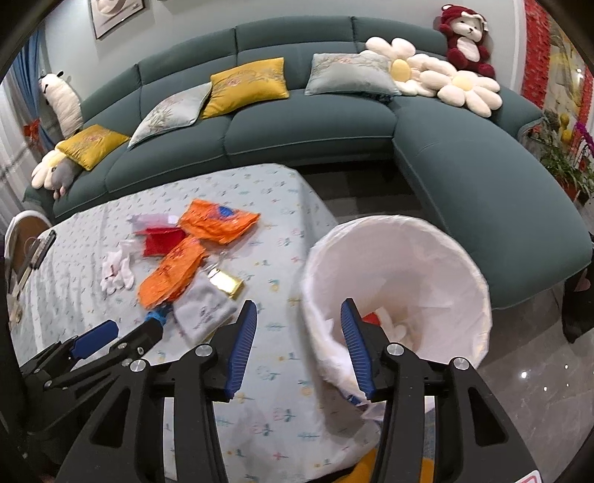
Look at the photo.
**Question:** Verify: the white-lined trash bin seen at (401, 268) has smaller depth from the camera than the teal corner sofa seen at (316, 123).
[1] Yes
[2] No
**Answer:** 1

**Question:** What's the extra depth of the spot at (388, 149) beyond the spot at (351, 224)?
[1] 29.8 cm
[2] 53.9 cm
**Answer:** 2

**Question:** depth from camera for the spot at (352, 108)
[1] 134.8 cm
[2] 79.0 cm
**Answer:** 2

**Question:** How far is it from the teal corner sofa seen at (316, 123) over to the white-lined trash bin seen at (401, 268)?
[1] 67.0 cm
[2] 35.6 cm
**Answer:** 1

